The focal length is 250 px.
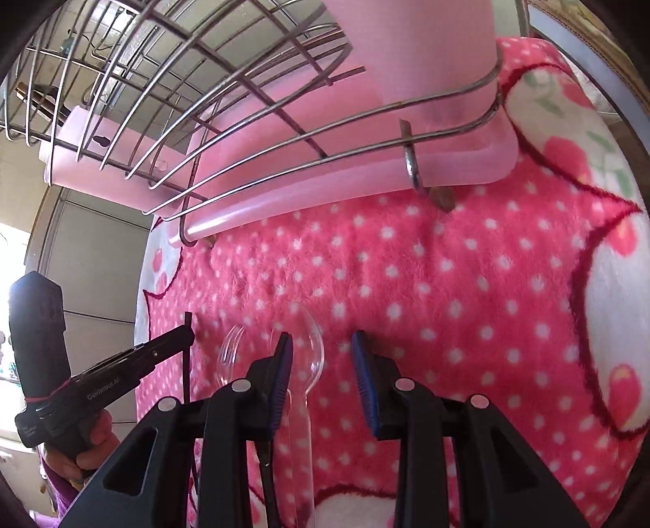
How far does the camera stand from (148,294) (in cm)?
27.4

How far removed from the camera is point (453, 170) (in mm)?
85

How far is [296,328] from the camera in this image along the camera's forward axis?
144mm

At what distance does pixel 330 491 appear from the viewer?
0.108 m

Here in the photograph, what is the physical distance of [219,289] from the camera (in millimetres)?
188

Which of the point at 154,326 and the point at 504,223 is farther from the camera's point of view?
the point at 154,326

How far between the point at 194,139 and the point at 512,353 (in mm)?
293

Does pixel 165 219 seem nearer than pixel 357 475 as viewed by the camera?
No

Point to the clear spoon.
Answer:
(310, 345)

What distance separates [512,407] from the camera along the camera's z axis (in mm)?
77

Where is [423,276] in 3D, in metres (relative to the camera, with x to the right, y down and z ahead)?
(0.048, 0.000, 0.114)

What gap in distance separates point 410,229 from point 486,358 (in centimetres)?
7.3

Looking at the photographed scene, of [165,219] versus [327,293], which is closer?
[327,293]

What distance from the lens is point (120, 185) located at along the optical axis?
0.130m

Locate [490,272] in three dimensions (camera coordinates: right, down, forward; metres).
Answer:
(0.077, -0.002, 0.097)

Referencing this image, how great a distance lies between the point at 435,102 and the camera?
0.068m

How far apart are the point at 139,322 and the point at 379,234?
0.326m

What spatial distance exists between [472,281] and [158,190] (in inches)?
8.39
